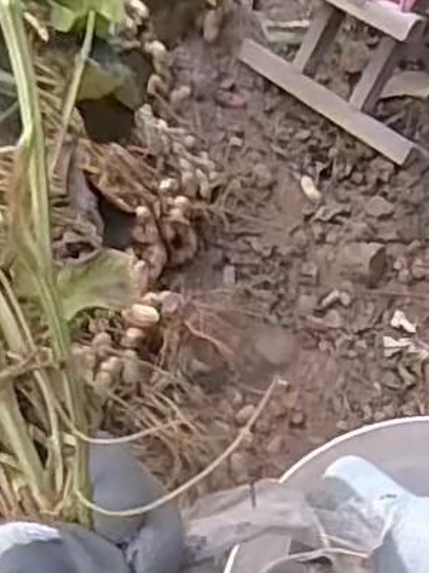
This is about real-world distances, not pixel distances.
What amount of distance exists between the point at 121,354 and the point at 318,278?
261mm

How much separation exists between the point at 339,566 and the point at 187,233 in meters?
0.637

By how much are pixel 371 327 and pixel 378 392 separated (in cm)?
7.9

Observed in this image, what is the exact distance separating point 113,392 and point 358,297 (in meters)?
0.307

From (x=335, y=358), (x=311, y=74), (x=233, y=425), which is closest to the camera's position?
(x=233, y=425)

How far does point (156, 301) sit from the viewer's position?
74.4cm

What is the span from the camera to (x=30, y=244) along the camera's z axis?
0.192 meters

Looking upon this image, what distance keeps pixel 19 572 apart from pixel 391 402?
66.8cm

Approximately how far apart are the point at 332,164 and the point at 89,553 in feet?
2.762

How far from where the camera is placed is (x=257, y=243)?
2.988 ft

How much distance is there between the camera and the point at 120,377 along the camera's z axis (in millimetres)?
742

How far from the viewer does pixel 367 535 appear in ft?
0.721

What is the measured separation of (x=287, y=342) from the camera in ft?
2.794

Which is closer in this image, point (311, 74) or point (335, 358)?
point (335, 358)

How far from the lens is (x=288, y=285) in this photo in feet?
2.916

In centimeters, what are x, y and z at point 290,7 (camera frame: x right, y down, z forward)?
(10.7, -37.7, 116.3)

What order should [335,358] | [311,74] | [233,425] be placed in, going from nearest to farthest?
1. [233,425]
2. [335,358]
3. [311,74]

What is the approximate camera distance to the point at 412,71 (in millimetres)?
1068

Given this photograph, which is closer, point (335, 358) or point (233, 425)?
point (233, 425)

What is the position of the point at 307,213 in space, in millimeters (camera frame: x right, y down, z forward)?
(108, -83, 947)

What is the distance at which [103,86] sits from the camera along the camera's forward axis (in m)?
0.258

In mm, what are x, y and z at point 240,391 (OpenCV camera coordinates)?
(26, 105, 803)
